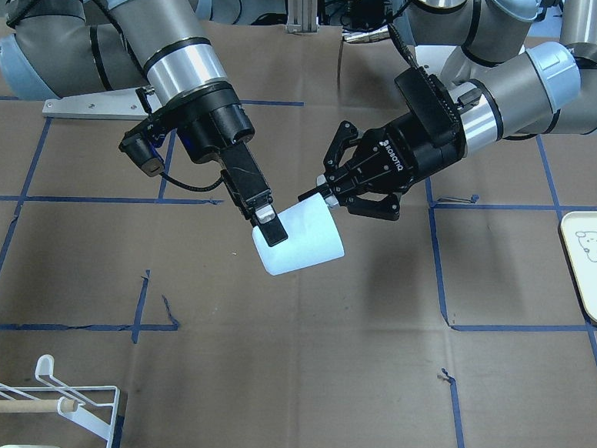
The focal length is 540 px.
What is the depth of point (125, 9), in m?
0.53
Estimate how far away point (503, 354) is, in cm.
84.7
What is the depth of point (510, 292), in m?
0.90
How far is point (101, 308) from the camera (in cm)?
85.5
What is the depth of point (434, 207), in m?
0.98
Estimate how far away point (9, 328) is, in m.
0.83
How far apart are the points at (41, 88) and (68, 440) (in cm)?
47.5
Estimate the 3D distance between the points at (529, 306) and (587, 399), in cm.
16.5
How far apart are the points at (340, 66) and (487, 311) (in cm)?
60.6
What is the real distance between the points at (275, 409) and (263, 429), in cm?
3.4
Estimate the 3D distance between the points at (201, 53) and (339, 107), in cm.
57.5
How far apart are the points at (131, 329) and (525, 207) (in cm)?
71.5
